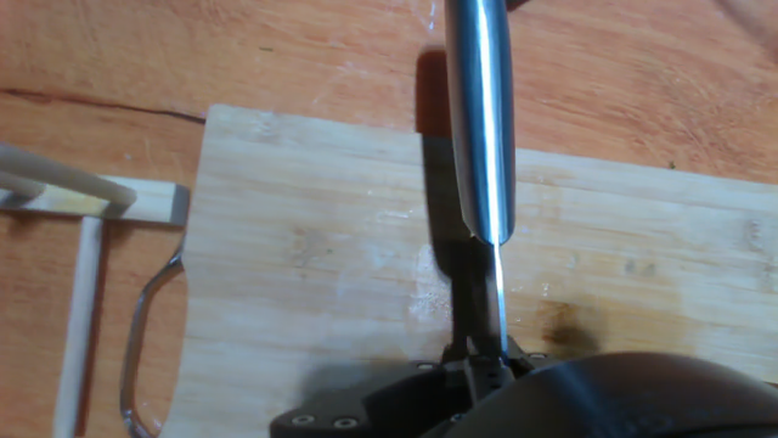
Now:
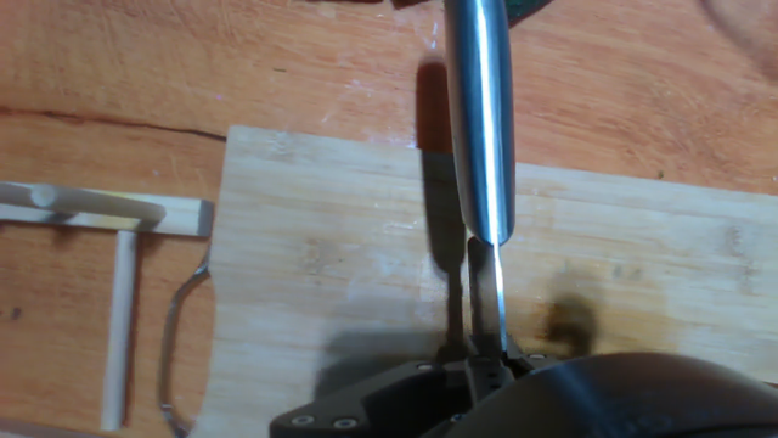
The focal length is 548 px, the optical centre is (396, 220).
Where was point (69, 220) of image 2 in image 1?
[28, 204]
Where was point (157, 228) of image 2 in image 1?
[126, 213]
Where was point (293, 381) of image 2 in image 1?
[274, 385]
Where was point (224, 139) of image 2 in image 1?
[203, 120]
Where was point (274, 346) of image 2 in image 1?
[253, 345]
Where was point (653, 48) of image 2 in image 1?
[661, 35]
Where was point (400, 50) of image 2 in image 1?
[396, 31]
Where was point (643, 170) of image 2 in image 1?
[653, 161]
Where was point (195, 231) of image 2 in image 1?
[168, 218]
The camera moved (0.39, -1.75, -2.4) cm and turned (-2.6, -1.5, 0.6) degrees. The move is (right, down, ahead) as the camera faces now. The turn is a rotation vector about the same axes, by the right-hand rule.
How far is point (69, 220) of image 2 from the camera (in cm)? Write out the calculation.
Same point in image 1: (28, 204)
Lens distortion: small
Corrected for the turn = (28, 204) rotated by (2.6, 1.5, -0.6) degrees = (47, 183)
Disparity in y = 183 - 220 = -37 px
Pixels from centre = 183 - 220 = -37 px
Depth = (focal length * move down - pixels from centre * move ahead) / disparity = (548 * (-1.75) - (-37) * (-2.4)) / (-37) = (-959 - 88.8) / (-37) = -1047.8 / (-37) = 28.3 cm
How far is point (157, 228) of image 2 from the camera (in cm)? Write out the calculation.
Same point in image 1: (126, 213)
Lens distortion: small
Corrected for the turn = (126, 213) rotated by (2.6, 1.5, -0.6) degrees = (143, 191)
Disparity in y = 191 - 228 = -37 px
Pixels from centre = 191 - 220 = -29 px
Depth = (focal length * move down - pixels from centre * move ahead) / disparity = (548 * (-1.75) - (-29) * (-2.4)) / (-37) = (-959 - 69.6) / (-37) = -1028.6 / (-37) = 27.8 cm
